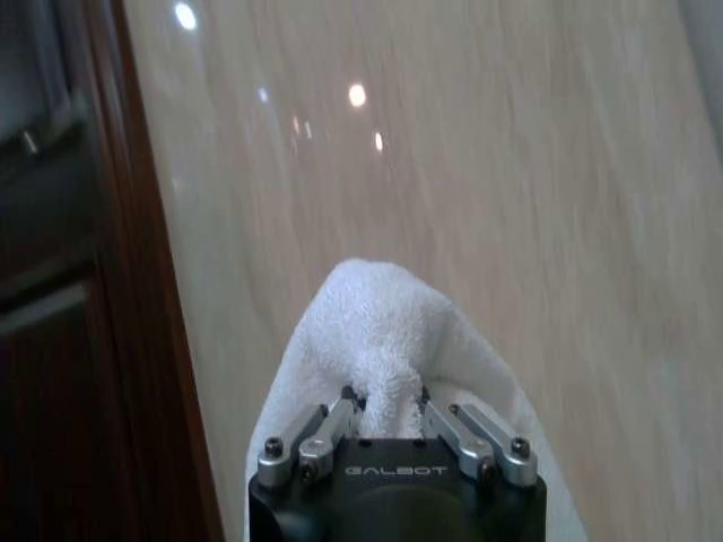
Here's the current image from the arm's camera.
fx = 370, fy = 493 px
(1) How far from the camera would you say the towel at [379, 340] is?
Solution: ~19.4 centimeters.
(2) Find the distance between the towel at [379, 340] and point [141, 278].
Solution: ~28.8 centimeters.
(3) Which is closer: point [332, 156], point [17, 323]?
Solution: Point [332, 156].
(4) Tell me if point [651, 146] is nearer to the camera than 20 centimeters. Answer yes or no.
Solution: No.
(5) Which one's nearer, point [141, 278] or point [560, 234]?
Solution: Point [560, 234].
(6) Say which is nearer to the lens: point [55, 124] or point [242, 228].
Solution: Point [242, 228].
